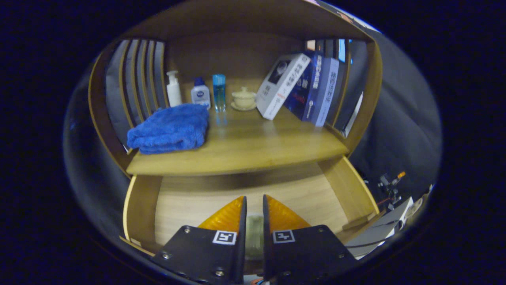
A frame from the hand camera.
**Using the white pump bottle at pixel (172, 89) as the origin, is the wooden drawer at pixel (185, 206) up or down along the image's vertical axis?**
down

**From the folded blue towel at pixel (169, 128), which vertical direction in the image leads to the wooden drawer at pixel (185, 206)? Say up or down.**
down

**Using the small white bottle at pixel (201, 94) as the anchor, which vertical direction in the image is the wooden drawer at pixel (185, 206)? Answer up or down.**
down

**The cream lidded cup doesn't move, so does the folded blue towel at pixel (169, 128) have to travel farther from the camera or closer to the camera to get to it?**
farther

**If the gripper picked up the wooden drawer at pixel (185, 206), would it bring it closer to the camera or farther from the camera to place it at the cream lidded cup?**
farther

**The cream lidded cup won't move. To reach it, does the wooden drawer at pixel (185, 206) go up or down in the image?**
up

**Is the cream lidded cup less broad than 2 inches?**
no

